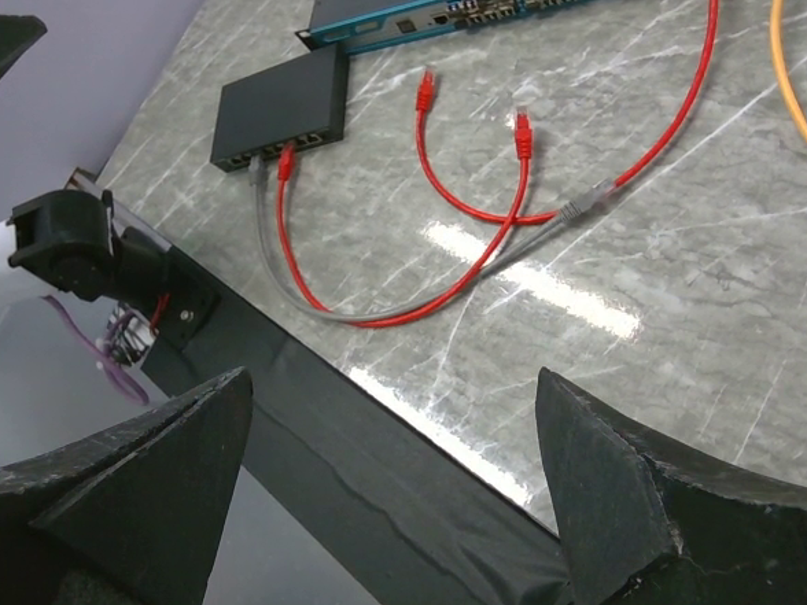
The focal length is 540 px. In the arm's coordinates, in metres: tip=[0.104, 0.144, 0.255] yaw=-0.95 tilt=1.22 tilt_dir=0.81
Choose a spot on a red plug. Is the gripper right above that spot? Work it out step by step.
Red plug: pixel (523, 125)
Where the gripper would land: (579, 438)
Gap right in the image ≈ -0.016 m
Gap up in the image ≈ 0.237 m
Image right, in the arm's axes = (cos(yaw), sin(yaw)) = (cos(-0.95), sin(-0.95)) = (0.582, -0.813)
Image up, in the arm's axes = (-sin(yaw), cos(yaw)) = (0.813, 0.582)
Move = gap right × image right + gap up × image up = -0.016 × (0.582, -0.813) + 0.237 × (0.813, 0.582) = (0.183, 0.151) m
Target = tip + move = (0.104, 0.144) + (0.183, 0.151) = (0.287, 0.295) m
Length of the move = √(0.183² + 0.151²) = 0.237 m
Lined up (within 0.02 m)? 0.237 ≥ 0.02, so no
